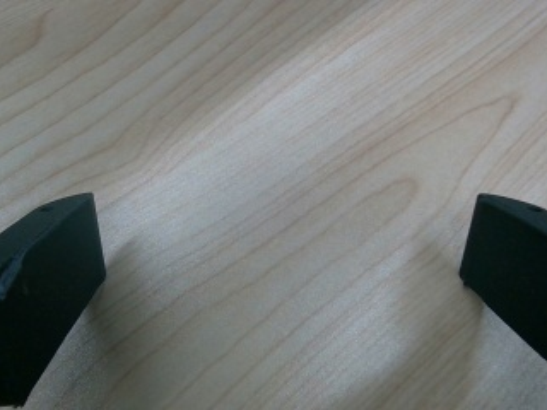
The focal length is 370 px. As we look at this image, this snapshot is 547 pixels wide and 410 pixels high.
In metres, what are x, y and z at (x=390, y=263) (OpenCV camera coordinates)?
(0.040, 0.020, 0.130)

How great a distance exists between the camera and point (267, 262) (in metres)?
0.131

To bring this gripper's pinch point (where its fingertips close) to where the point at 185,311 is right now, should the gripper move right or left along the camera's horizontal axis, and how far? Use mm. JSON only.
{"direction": "left", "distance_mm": 33}

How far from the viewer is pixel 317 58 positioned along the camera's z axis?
0.171 meters

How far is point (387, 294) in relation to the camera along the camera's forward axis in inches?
5.00

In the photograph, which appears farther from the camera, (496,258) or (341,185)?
(341,185)

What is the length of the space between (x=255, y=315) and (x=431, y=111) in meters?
0.111

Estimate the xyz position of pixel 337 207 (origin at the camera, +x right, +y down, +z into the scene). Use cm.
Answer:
(2.3, 0.1, 13.9)

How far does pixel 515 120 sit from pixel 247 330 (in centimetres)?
13.7

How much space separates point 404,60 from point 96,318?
0.535 ft

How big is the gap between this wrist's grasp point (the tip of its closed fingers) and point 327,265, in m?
0.026

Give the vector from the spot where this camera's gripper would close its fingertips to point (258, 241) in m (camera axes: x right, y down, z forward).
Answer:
(-0.008, 0.006, 0.020)

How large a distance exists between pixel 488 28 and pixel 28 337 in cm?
21.9

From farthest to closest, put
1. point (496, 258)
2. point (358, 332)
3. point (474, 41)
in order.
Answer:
1. point (474, 41)
2. point (358, 332)
3. point (496, 258)

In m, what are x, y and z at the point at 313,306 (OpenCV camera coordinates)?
(0.013, 0.034, 0.124)

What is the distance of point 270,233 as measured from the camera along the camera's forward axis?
0.134 m

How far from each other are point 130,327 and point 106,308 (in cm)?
1.9

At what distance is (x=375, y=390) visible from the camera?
112mm

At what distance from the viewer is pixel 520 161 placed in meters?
0.149

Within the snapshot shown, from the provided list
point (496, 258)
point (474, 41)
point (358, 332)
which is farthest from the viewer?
point (474, 41)

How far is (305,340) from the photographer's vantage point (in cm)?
11.8

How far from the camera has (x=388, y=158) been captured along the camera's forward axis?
0.148m

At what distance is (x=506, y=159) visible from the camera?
14.9 cm

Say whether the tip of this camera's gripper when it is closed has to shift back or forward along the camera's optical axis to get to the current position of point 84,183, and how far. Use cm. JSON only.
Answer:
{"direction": "forward", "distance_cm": 2.8}

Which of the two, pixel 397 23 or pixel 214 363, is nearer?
pixel 214 363

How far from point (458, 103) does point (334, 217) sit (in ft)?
0.256
